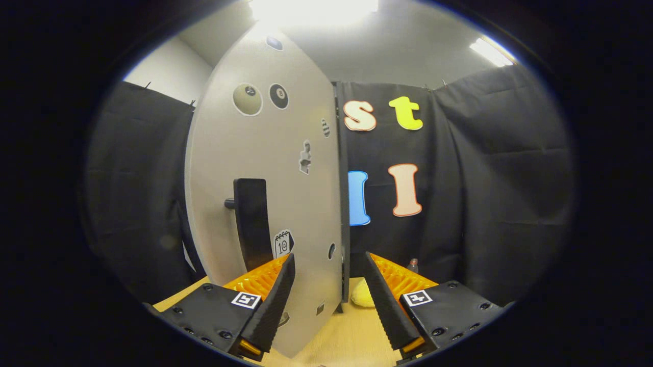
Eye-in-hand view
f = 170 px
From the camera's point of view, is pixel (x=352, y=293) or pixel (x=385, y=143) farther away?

pixel (x=385, y=143)

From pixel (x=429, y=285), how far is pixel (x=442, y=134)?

94.3 centimetres

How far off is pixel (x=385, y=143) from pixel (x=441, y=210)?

48.7 centimetres

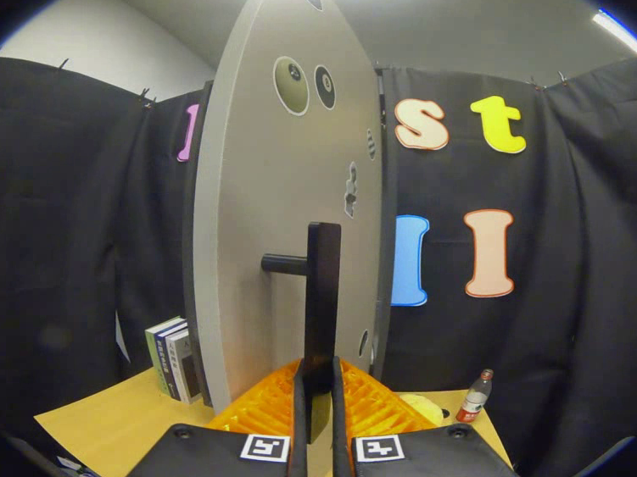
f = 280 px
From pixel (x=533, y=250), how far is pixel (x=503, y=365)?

43.5 centimetres

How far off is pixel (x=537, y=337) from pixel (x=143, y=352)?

143.4 centimetres

